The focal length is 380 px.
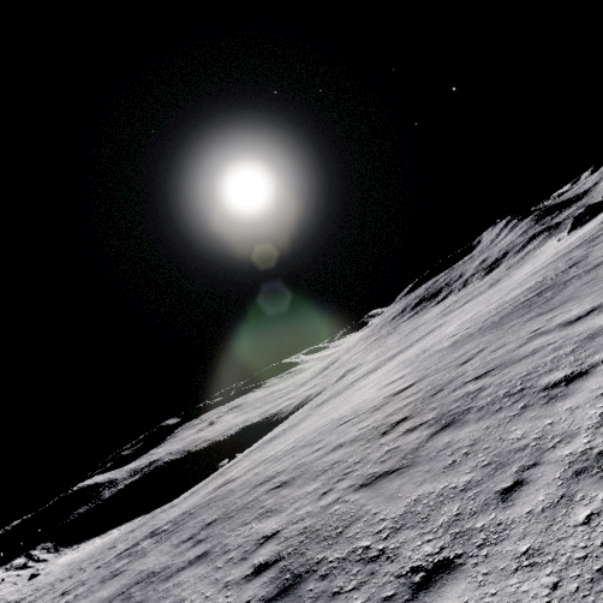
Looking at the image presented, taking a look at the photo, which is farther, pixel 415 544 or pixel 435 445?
pixel 435 445

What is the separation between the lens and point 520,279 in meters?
27.3

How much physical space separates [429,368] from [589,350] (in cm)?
725

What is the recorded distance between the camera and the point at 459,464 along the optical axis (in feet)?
19.6

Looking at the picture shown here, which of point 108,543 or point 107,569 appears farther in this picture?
point 108,543

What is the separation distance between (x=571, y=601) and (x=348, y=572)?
102 inches

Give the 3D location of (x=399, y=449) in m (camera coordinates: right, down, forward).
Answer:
(1.86, 2.87, 7.95)

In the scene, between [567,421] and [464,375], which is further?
[464,375]

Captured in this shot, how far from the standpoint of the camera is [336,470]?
29.4 ft

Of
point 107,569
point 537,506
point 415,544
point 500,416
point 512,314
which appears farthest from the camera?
point 512,314

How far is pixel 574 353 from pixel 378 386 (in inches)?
419

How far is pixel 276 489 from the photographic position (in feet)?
33.5

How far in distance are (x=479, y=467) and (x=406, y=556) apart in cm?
167

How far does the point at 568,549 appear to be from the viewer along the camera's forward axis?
134 inches

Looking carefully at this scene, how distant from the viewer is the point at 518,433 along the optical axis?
5876 millimetres

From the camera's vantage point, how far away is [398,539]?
4973mm

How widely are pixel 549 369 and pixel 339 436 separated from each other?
20.7ft

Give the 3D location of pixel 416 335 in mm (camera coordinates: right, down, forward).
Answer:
(19866, 5776, 70593)

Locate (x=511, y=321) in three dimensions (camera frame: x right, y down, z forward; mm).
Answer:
(7054, 613, 13863)

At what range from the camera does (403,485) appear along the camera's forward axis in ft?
20.7

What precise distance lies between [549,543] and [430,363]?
39.3ft

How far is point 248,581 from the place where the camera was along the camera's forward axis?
6124 mm

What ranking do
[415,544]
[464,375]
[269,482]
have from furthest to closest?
[269,482] > [464,375] > [415,544]
